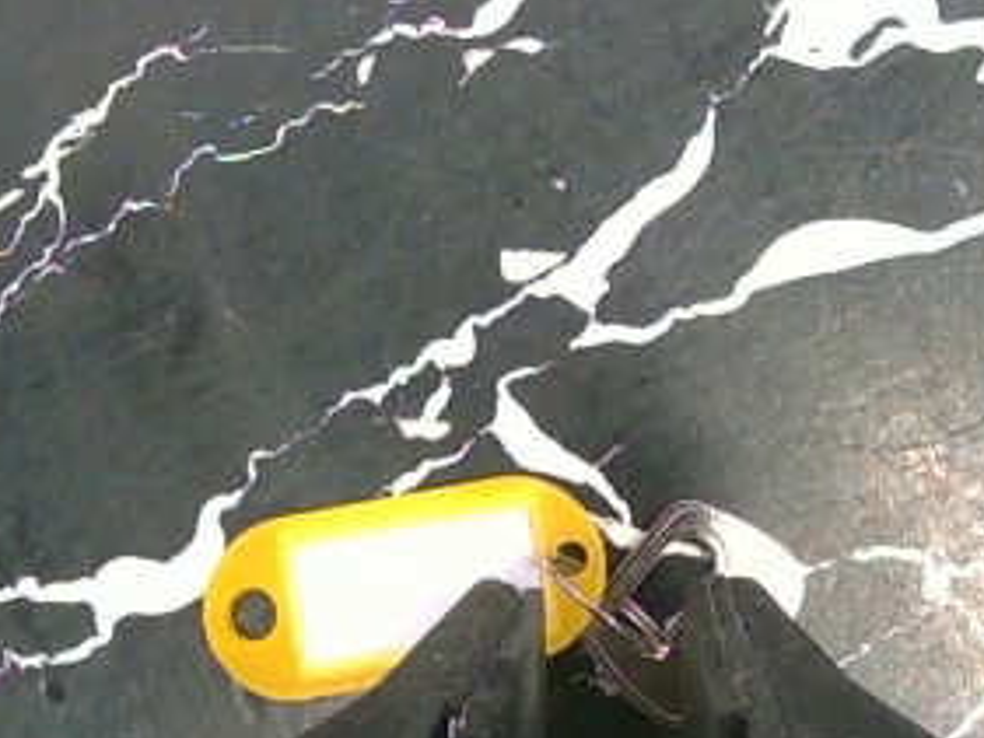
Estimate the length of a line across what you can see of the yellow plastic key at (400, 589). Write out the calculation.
Physical size ≈ 4.9 cm
Edge pixels: (204, 625), (604, 553)
Size in pixels = √((604 - 204)² + (625 - 553)²) = 406 px
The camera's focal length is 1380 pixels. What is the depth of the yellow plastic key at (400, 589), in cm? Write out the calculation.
Distance = focal length · physical size / size in pixels = 1380 · 4.9 / 406 = 16.7 cm
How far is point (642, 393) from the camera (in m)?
0.166
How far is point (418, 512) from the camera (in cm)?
16.4
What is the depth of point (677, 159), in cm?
16.8
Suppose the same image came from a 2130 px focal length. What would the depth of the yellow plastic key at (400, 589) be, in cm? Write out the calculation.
Distance = focal length · physical size / size in pixels = 2130 · 4.9 / 406 = 25.7 cm
